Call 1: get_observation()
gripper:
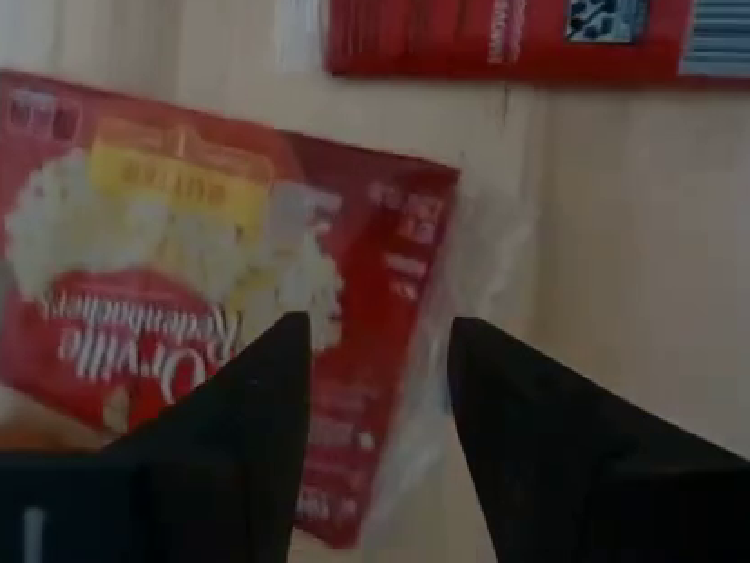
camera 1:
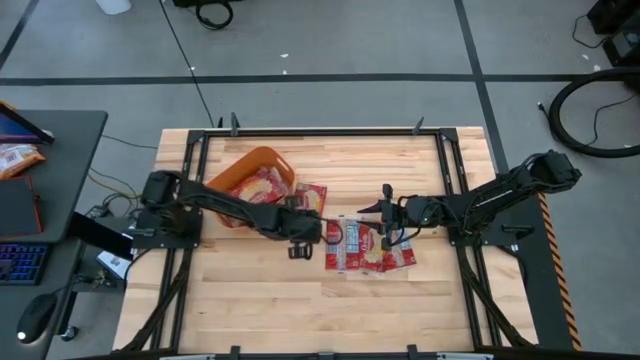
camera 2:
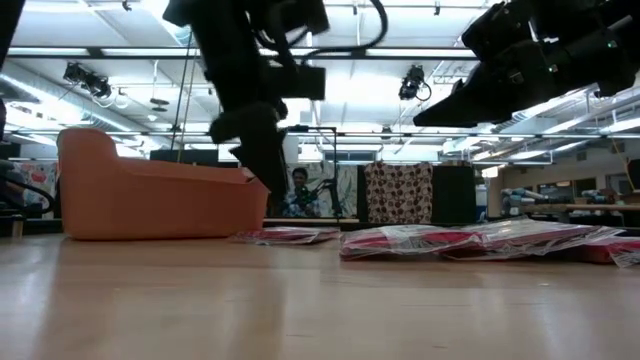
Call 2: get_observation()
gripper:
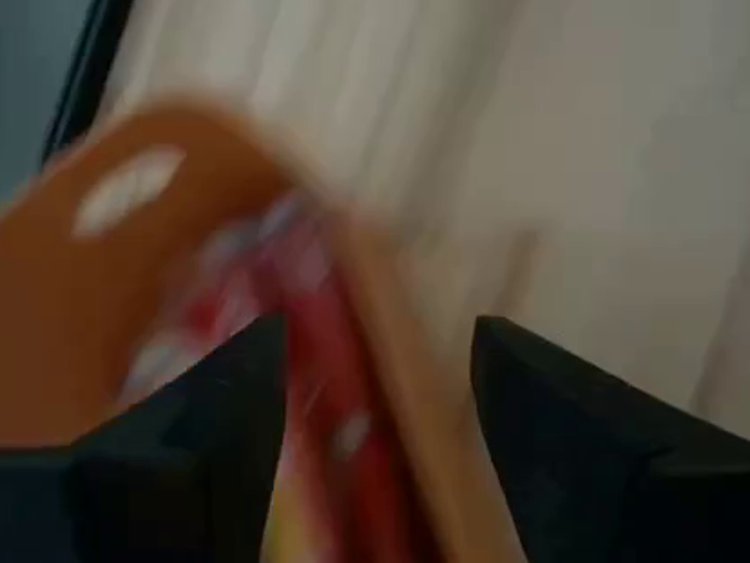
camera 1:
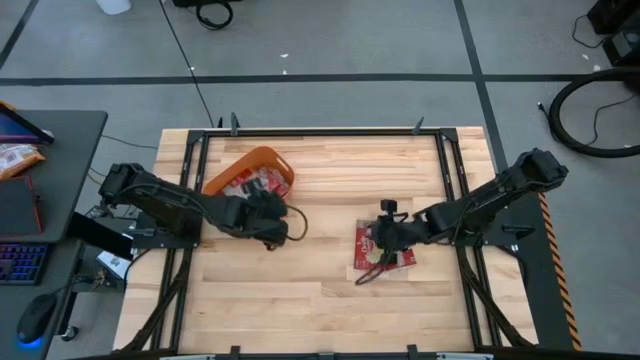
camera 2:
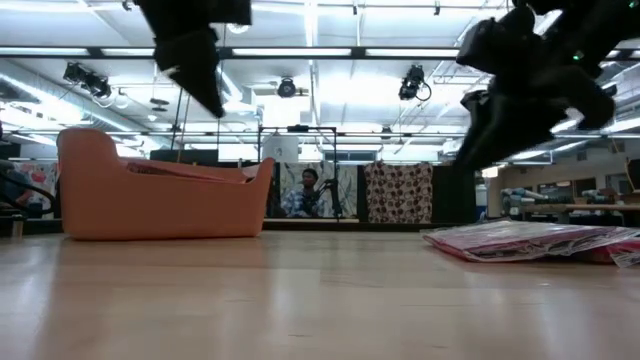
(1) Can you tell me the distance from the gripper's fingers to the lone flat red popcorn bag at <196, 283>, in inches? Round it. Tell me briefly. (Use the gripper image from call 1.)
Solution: Something like 3 inches.
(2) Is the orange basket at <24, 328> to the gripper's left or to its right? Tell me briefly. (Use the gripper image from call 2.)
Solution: It's left for the orange basket at <24, 328>.
